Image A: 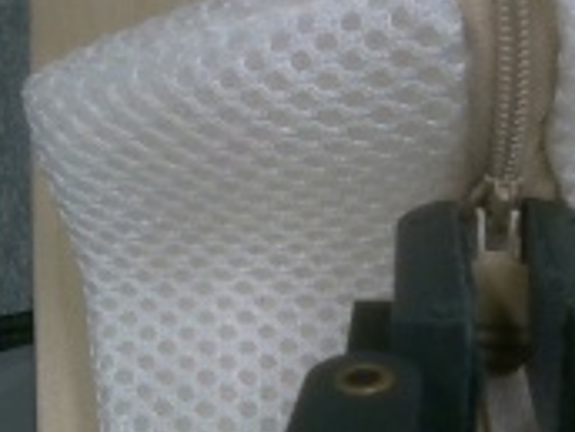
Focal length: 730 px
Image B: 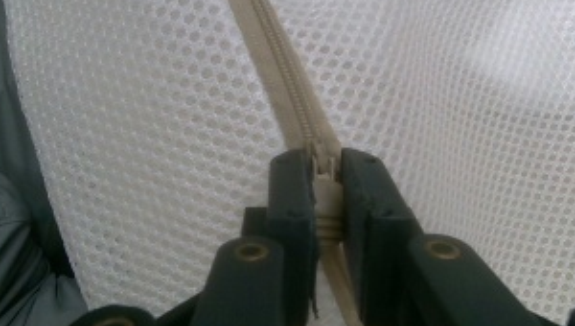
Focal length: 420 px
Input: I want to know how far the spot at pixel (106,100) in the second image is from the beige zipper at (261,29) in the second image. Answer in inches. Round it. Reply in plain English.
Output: 2 inches or so.
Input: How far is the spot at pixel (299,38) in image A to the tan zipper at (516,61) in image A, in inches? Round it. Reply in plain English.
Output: Best guess: 1 inch.
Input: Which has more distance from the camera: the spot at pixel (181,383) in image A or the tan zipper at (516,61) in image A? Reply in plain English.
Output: The spot at pixel (181,383) in image A is the farther one.
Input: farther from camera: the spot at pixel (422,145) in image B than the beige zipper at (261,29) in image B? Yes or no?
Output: yes
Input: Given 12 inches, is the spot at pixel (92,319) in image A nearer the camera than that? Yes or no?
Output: yes
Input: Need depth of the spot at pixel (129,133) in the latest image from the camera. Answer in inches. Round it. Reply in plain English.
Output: 4 inches, roughly.
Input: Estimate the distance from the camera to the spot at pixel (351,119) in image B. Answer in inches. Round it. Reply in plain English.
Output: The spot at pixel (351,119) in image B sits about 5 inches away.
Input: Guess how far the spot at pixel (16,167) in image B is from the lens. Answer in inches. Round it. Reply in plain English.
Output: Looks like 10 inches.
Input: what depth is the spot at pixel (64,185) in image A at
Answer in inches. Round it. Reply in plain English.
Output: It's roughly 5 inches from the lens.
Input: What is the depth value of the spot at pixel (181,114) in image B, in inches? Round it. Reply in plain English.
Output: The spot at pixel (181,114) in image B sits about 4 inches away.
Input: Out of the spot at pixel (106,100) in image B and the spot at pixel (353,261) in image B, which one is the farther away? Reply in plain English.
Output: It's the spot at pixel (106,100) in image B.
